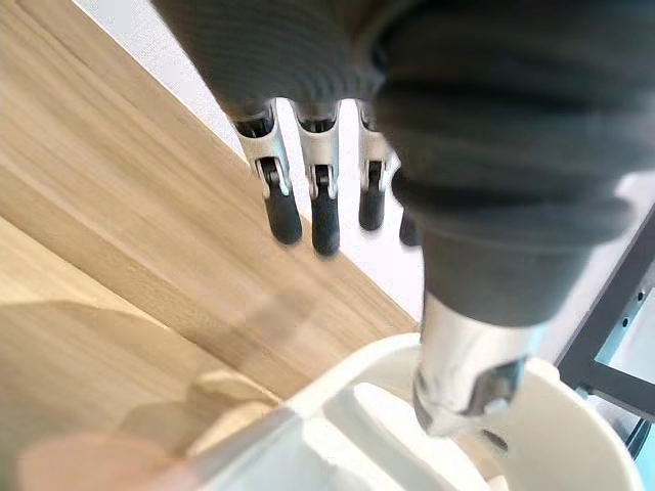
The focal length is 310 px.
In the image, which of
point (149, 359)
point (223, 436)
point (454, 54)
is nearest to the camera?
point (454, 54)

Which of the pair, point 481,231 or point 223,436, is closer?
point 481,231

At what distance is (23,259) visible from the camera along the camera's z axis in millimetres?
99

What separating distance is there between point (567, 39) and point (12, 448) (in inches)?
4.26

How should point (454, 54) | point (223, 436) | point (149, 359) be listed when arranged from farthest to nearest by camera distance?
point (149, 359), point (223, 436), point (454, 54)

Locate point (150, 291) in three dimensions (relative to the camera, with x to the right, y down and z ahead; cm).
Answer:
(-7.0, 1.4, 11.5)

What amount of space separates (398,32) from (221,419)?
9.4cm

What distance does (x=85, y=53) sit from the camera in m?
0.096

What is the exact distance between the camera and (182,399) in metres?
0.079

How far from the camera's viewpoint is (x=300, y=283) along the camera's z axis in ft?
0.425

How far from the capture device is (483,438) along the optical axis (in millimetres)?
127

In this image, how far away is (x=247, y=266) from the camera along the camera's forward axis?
122 mm

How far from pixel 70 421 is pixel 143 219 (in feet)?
0.227

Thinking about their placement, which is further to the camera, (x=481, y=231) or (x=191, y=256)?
(x=191, y=256)

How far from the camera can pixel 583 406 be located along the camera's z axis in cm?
11.5

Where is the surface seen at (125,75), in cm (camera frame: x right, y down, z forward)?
(-6.9, -5.9, 10.0)

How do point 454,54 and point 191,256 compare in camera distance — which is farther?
point 191,256

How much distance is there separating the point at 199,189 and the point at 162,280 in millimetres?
37

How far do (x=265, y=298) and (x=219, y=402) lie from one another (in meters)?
0.044

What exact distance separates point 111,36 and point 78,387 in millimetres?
105

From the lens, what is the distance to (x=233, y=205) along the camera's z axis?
11.5cm

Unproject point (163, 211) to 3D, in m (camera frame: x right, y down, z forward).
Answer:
(-0.063, -0.016, 0.112)

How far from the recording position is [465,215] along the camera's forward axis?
45mm
